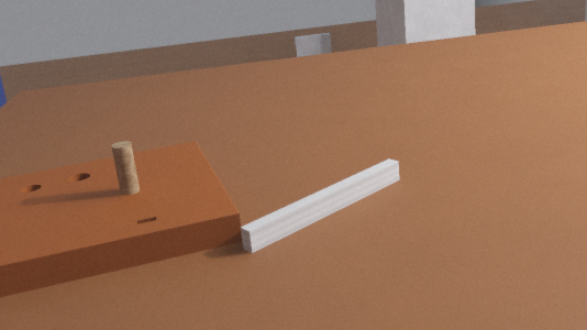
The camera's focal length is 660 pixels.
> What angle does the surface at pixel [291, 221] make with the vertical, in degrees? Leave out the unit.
0
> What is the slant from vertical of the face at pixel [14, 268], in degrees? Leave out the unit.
1
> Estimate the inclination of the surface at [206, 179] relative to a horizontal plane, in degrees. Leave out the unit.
0
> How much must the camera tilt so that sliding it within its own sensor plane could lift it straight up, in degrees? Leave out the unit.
21
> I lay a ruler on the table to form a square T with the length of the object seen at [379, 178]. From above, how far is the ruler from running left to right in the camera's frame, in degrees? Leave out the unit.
50
